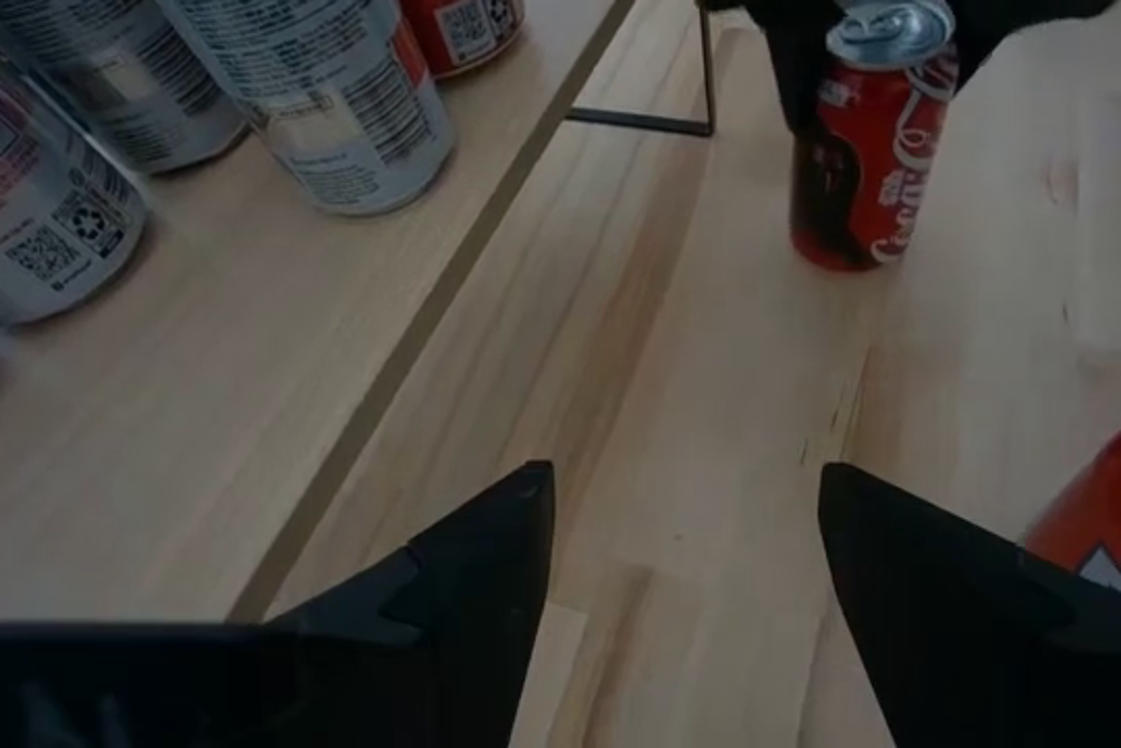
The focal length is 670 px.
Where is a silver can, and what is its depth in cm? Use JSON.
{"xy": [52, 206], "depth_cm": 19.4}
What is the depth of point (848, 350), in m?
0.337
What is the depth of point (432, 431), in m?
0.350
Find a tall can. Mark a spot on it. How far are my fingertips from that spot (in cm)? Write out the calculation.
Where the fingertips would meet: at (694, 498), depth ≈ 11.0 cm
Tall can: at (864, 154), depth ≈ 29.1 cm
Ahead = object depth − fingertip depth = 29.1 − 11.0 = 18.1 cm
Right of the fingertips ≈ 9.1 cm
Down from the fingertips ≈ -11.7 cm
Total distance = √(ahead² + right² + down²) = √(18.1² + 9.1² + (-11.7)²) = 23.4 cm
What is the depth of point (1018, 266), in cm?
34.7
